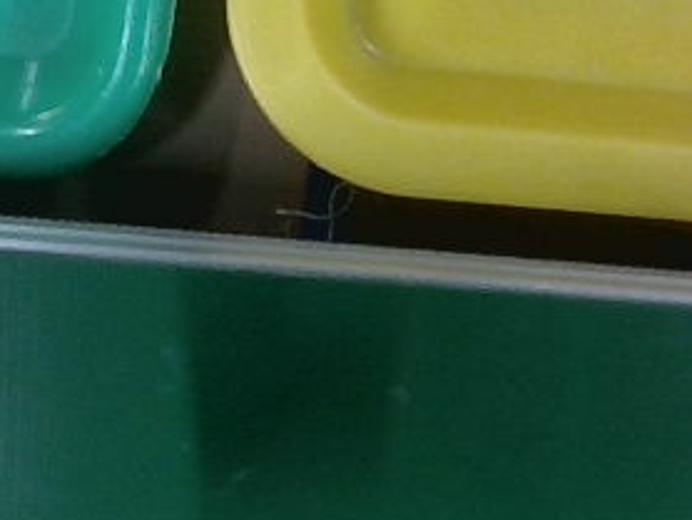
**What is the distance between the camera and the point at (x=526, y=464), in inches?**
7

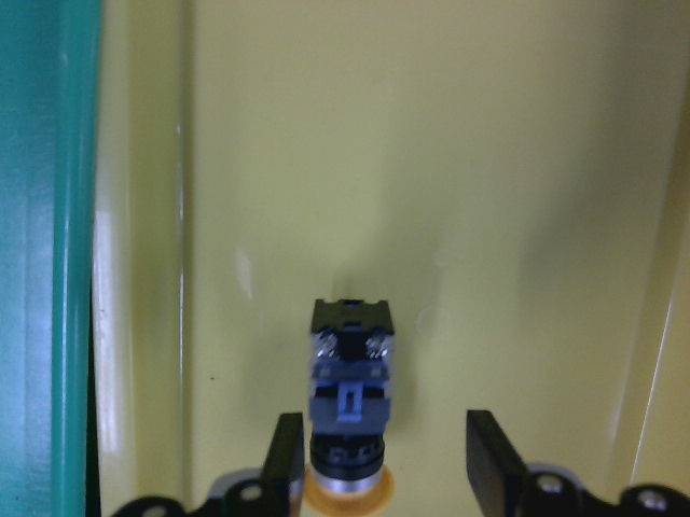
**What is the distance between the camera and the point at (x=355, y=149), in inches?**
8

